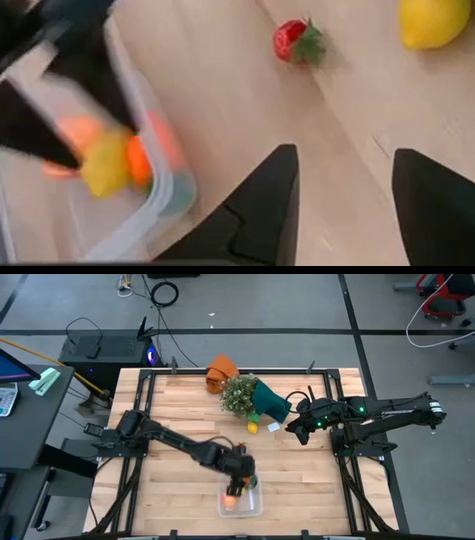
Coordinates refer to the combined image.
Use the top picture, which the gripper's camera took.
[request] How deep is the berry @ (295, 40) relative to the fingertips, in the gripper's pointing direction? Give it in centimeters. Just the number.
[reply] 22.9
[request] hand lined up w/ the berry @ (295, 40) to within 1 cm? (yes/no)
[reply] no
